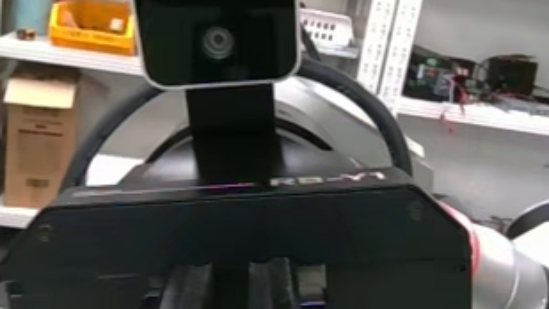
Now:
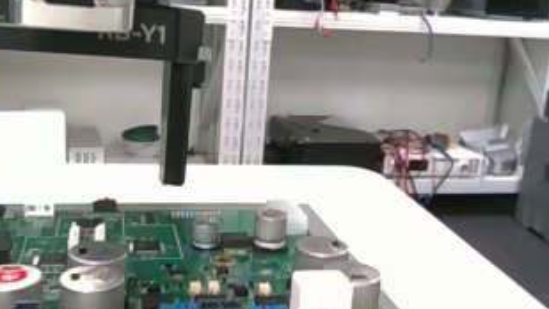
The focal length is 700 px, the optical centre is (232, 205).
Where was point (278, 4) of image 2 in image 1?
[405, 91]
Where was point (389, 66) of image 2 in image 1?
[513, 156]
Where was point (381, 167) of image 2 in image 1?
hidden
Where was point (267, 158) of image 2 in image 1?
hidden
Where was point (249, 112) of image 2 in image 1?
hidden
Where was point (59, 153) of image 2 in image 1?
hidden
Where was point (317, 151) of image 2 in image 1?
hidden
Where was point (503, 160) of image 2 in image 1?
out of view
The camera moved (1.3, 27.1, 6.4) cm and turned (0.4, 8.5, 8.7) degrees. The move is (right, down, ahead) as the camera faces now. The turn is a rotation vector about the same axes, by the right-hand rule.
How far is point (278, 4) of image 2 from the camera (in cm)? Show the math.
Same point in image 1: (405, 91)
Lens distortion: small
With the camera's turn undone = (405, 91) rotated by (-0.4, -8.5, -8.7) degrees = (280, 82)
Parallax in y = 82 − 4 = 78 px
Pixels from centre = 82 − 205 = -123 px
Depth = (focal length × move down − pixels from centre × move ahead) / parallax = (700 × 27.1 − (-123) × 6.4) / 78 = (18970 − (-787.2)) / 78 = 19757.2 / 78 = 253.3 cm
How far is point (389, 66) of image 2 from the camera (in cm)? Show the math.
Same point in image 1: (513, 156)
Lens distortion: small
With the camera's turn undone = (513, 156) rotated by (-0.4, -8.5, -8.7) degrees = (389, 131)
Parallax in y = 131 − 66 = 65 px
Pixels from centre = 131 − 205 = -74 px
Depth = (focal length × move down − pixels from centre × move ahead) / parallax = (700 × 27.1 − (-74) × 6.4) / 65 = (18970 − (-473.6)) / 65 = 19443.6 / 65 = 299.1 cm
